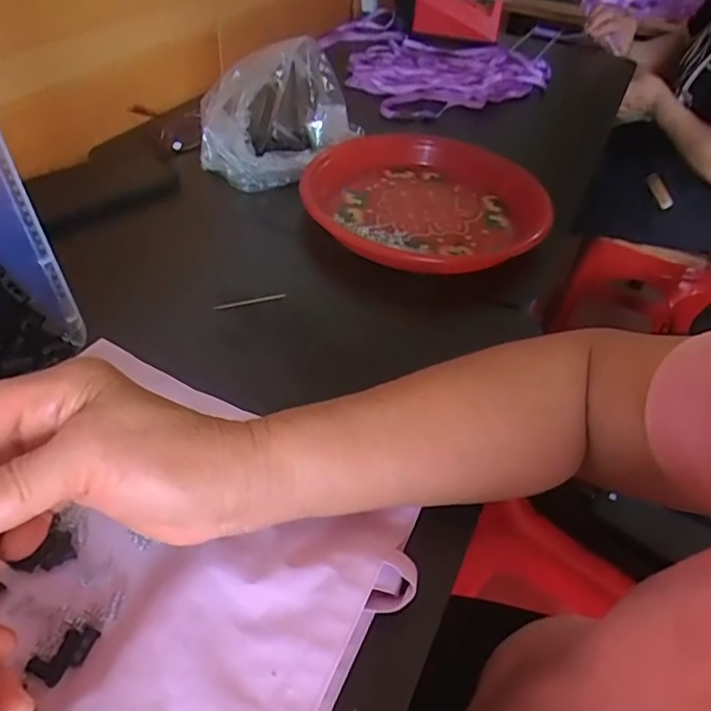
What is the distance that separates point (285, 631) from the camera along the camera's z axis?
0.273 m

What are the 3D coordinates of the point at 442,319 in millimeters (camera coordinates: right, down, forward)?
(79, -33, 533)

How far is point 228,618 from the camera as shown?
0.903 feet

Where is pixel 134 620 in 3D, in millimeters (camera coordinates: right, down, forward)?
(-105, 126, 277)

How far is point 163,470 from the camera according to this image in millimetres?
232

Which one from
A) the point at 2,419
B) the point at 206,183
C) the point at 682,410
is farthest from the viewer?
the point at 206,183

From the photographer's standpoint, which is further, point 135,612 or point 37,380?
point 135,612

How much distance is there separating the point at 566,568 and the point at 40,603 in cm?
54.6

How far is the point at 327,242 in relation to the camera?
533 mm

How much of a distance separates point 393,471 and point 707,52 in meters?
1.146

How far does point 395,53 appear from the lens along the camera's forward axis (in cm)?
88.7

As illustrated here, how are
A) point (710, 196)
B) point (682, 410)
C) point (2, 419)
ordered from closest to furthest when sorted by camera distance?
point (2, 419) → point (682, 410) → point (710, 196)

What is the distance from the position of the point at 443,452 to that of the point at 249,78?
0.433 meters

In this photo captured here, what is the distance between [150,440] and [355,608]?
128 mm

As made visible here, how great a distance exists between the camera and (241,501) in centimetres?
25.2

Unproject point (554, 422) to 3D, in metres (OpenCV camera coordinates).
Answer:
(0.107, 0.036, 0.313)

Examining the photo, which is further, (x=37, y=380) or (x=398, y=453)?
(x=398, y=453)

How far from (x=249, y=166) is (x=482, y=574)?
0.523 m

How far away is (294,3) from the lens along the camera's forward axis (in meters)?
1.064

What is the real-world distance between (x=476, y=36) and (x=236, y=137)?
611 millimetres

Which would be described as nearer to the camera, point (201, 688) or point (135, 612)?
point (201, 688)

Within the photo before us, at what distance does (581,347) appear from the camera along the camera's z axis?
1.156 feet

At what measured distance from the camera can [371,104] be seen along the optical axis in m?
0.796
